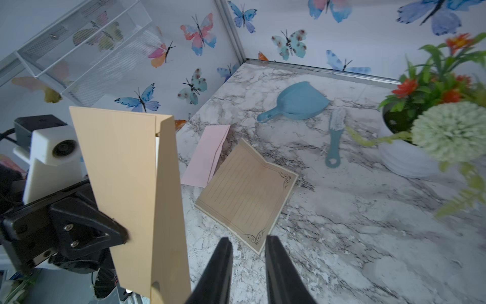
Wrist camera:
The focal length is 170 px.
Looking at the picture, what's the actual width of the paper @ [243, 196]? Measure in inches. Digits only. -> 6.5
